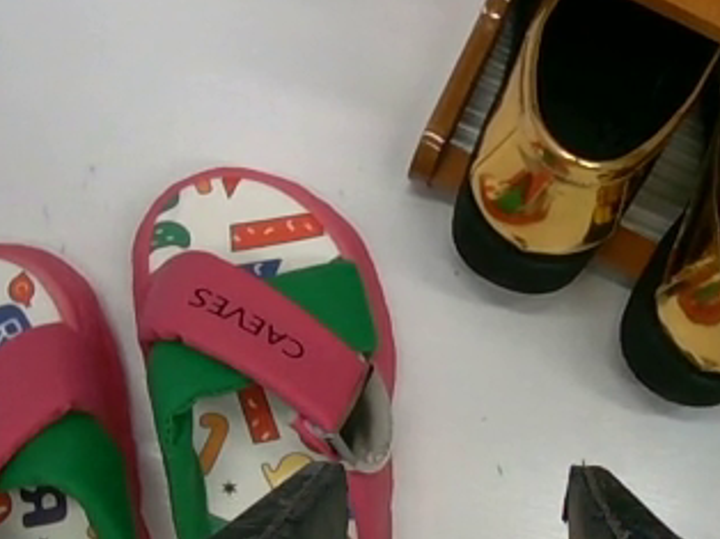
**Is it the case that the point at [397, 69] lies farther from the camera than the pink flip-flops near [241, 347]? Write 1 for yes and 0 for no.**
1

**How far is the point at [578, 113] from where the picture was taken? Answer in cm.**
34.9 centimetres

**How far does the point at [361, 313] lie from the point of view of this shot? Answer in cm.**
39.7 centimetres

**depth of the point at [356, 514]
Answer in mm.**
372 millimetres

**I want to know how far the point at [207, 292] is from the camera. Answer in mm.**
353 millimetres

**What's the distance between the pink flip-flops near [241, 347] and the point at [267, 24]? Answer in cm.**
20.9 centimetres

